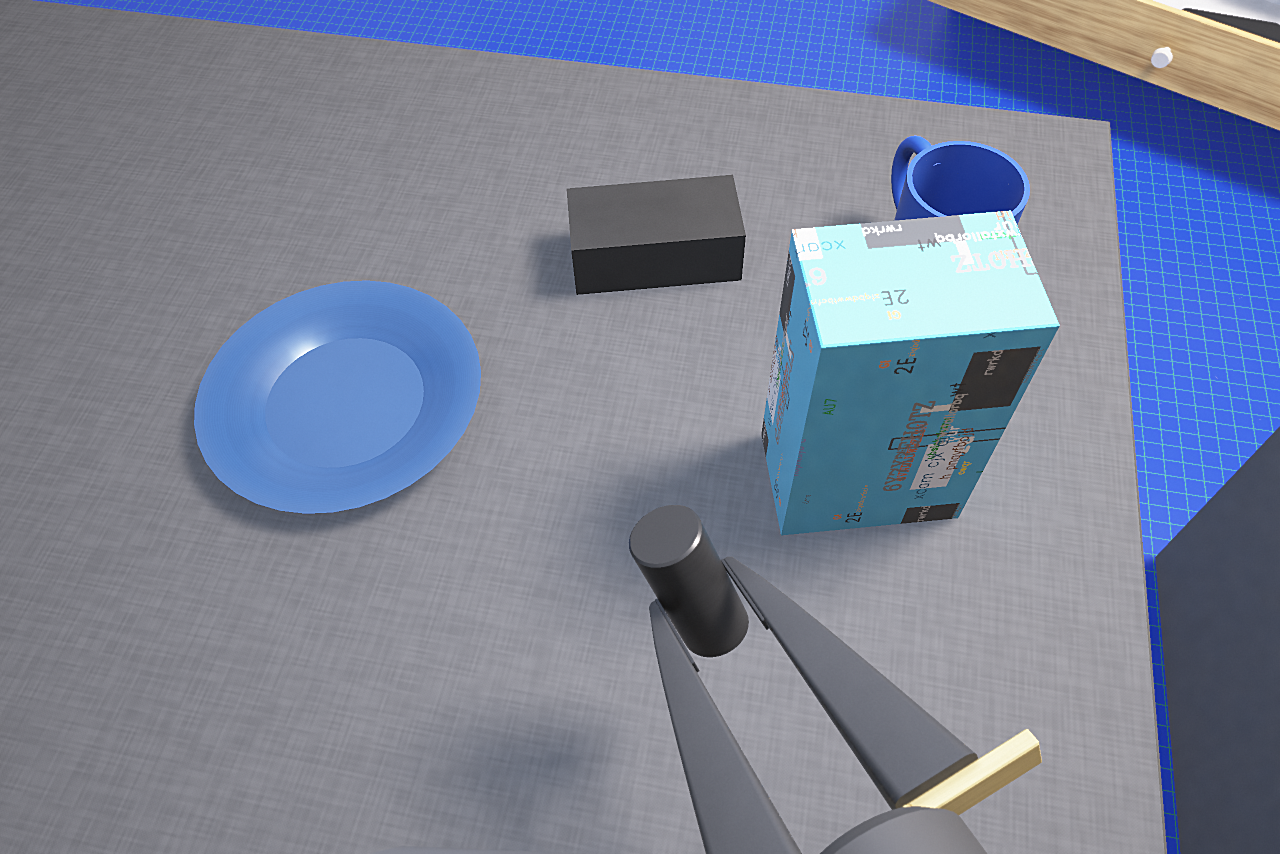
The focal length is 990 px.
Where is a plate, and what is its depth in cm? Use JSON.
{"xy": [337, 397], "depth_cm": 58.9}
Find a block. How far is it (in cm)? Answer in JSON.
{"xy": [656, 234], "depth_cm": 60.5}
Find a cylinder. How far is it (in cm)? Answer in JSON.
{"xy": [689, 580], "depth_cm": 36.6}
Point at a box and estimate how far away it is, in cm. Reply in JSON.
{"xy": [898, 367], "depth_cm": 41.4}
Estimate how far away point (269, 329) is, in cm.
60.7
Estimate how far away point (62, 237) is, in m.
0.67
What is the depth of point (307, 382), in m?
0.59
